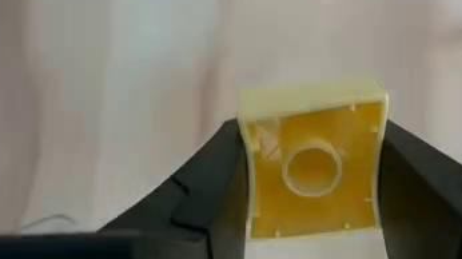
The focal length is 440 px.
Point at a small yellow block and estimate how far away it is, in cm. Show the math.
Pixel: (311, 124)
Endpoints: (310, 84), (325, 232)
Span in the image = √((325 - 310)² + (232 - 84)²) = 149 px
True span ≈ 3.3 cm
Depth = focal length · true span / span in the image = 440 · 3.3 / 149 = 9.7 cm
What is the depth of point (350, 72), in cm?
17.7
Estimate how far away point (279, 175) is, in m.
0.092
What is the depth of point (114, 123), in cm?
16.5
